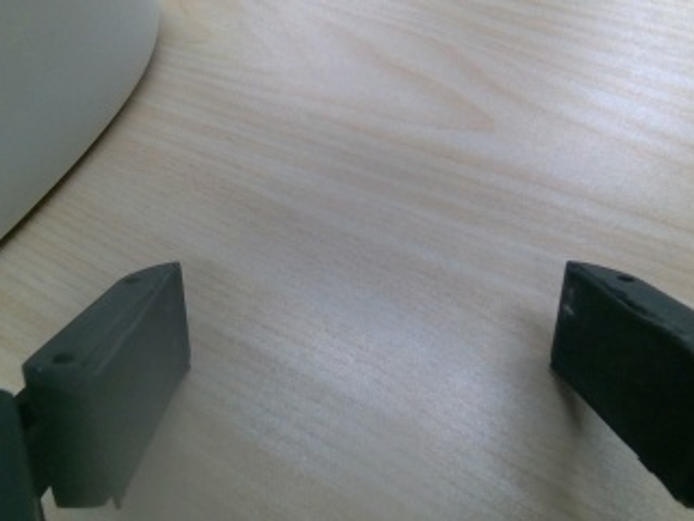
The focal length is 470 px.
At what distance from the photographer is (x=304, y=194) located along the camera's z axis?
13.0cm

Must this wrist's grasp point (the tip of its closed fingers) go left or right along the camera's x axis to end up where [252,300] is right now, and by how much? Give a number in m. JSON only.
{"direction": "left", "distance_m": 0.028}

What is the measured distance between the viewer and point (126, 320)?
7.1 cm

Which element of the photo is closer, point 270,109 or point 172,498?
point 172,498

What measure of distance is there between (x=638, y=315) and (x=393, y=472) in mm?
56

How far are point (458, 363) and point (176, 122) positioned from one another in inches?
4.24

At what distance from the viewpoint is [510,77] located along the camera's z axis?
6.03 inches

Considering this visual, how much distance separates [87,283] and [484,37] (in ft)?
0.480

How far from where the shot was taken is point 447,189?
0.432 ft

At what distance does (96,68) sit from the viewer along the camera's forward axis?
5.18 inches

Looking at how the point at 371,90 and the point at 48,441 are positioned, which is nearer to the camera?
the point at 48,441

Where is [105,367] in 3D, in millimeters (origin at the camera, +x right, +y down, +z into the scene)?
(-33, 15, 62)

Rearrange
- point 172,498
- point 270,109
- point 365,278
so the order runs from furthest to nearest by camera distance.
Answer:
point 270,109 > point 365,278 > point 172,498

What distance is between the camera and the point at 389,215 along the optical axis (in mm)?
127

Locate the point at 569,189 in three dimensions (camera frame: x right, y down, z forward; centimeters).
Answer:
(6.1, -1.9, 13.2)

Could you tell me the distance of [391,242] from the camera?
12.4 centimetres

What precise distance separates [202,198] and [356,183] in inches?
1.70

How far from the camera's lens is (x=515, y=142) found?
0.140 m

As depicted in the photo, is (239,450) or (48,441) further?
(239,450)

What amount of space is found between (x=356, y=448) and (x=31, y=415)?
6.3 cm

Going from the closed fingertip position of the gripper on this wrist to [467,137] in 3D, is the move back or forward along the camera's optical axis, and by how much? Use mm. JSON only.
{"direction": "forward", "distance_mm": 28}

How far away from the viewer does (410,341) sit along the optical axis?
111mm

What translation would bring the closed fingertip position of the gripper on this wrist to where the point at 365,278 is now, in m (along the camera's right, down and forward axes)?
(0.000, -0.004, 0.006)

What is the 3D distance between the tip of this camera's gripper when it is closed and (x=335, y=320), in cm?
0.9

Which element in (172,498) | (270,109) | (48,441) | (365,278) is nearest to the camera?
(48,441)

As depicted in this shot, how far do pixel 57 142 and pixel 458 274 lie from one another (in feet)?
0.379

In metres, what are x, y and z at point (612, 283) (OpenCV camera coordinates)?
(0.045, 0.004, 0.081)
